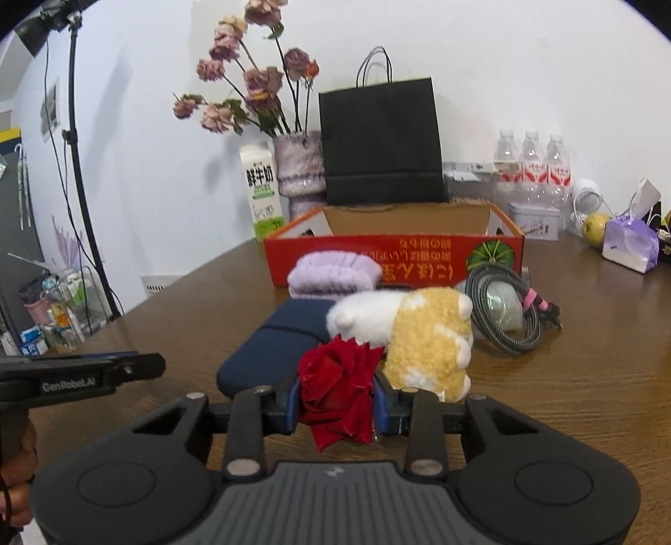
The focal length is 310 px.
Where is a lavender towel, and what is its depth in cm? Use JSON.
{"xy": [322, 275], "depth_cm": 34.0}
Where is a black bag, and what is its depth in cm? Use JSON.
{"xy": [381, 138], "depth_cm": 57.1}
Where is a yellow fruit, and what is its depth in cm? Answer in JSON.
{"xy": [595, 224], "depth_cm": 42.5}
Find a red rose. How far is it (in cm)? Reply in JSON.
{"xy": [336, 371], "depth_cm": 12.4}
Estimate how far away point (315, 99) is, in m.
0.666
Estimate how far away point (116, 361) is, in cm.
14.5
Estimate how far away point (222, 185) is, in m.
0.871
